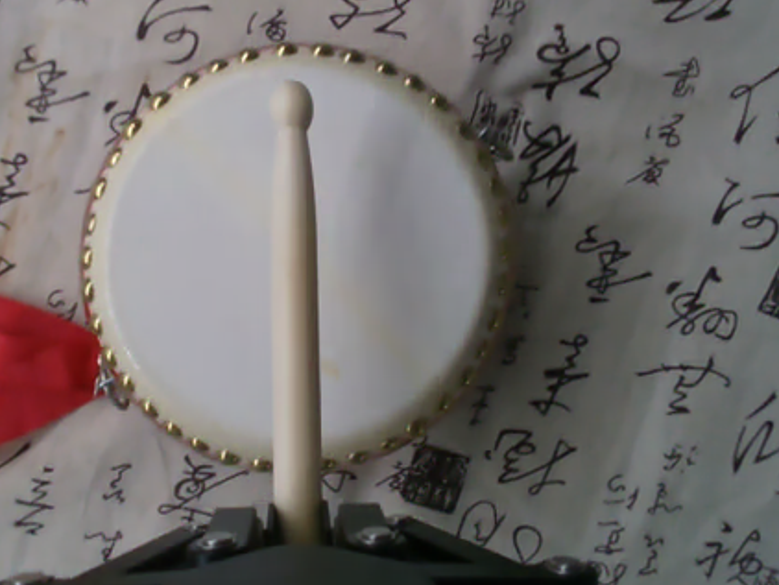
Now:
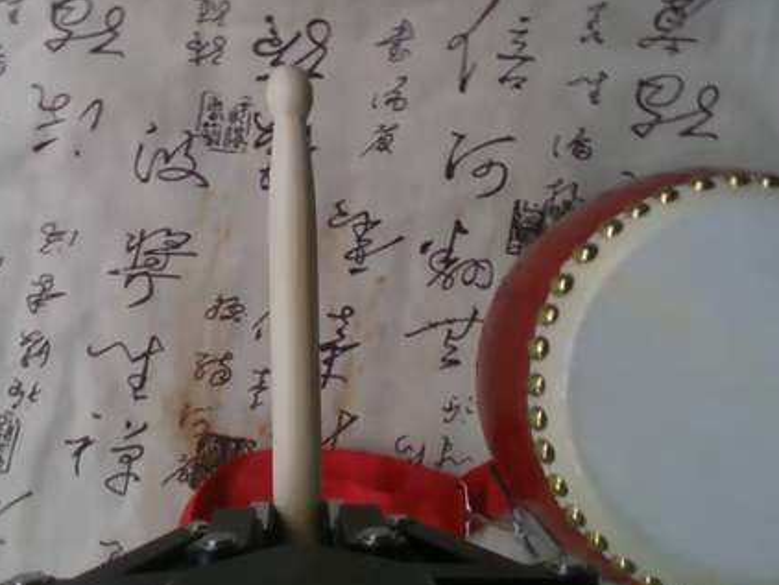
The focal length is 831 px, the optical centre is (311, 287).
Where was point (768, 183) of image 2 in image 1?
[349, 58]
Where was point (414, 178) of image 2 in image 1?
[106, 33]
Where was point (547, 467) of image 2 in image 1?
[89, 307]
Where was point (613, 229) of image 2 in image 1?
[190, 80]
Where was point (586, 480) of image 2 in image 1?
[115, 322]
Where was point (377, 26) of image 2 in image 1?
out of view
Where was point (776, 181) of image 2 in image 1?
[359, 59]
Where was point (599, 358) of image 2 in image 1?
[145, 204]
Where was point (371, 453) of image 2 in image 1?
[22, 302]
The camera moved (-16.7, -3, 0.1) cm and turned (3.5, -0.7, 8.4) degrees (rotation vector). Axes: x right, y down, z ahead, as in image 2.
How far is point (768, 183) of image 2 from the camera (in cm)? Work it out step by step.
Same point in image 1: (349, 58)
Lens distortion: small
With the camera's turn undone = (349, 58) rotated by (-3.5, 0.7, -8.4) degrees = (329, 108)
Disparity in x = 329 - 768 = -439 px
Pixels from centre = 329 - 311 = 18 px
Depth = (focal length * move right - pixels from centre * move ahead) / disparity = (831 * (-16.7) - 18 * 0.1) / (-439) = (-13877.7 - 1.8) / (-439) = -13879.5 / (-439) = 31.6 cm
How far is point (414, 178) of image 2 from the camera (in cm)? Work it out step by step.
Same point in image 1: (106, 33)
Lens distortion: small
With the camera's turn undone = (106, 33) rotated by (-3.5, 0.7, -8.4) degrees = (89, 119)
Disparity in x = 89 - 414 = -325 px
Pixels from centre = 89 - 311 = -222 px
Depth = (focal length * move right - pixels from centre * move ahead) / disparity = (831 * (-16.7) - (-222) * 0.1) / (-325) = (-13877.7 - (-22.2)) / (-325) = -13855.5 / (-325) = 42.6 cm
